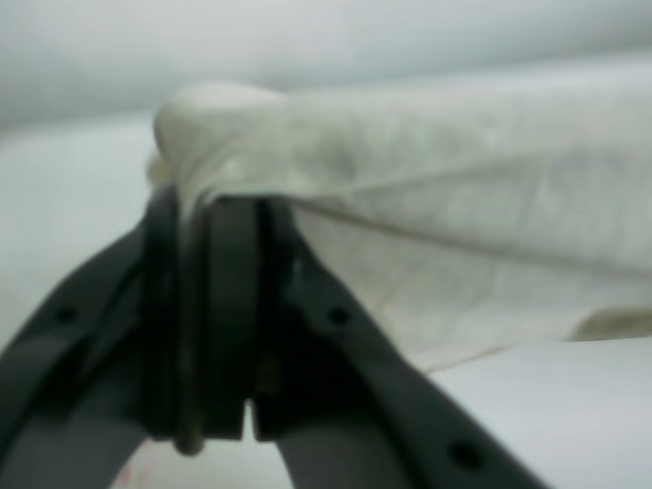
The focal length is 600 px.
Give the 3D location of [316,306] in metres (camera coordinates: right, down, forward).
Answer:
(-0.002, 0.009, 0.091)

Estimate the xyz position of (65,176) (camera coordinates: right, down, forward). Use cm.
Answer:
(-27.8, -7.4, 60.6)

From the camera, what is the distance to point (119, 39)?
57.3 centimetres

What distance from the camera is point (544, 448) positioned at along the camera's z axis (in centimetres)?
40.8

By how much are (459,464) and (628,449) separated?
1.281 feet

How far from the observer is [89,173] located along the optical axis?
23.76 inches

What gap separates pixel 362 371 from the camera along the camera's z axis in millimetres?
76

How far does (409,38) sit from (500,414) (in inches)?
14.04

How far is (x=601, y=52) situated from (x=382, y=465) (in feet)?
2.092

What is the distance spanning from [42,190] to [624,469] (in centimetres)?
55.2

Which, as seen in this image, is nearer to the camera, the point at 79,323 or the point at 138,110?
the point at 79,323

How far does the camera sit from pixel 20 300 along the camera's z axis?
51.3 cm

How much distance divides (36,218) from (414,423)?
0.591 m

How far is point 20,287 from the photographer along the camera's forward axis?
1.715 feet

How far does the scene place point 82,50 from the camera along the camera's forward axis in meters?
0.578

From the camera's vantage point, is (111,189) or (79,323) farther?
(111,189)

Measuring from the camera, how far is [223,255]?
0.313 feet

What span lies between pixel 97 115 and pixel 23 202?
0.132 m

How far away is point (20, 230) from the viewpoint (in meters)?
0.567

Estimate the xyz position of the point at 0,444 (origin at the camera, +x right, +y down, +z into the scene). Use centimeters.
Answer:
(-3.4, 2.1, 5.7)
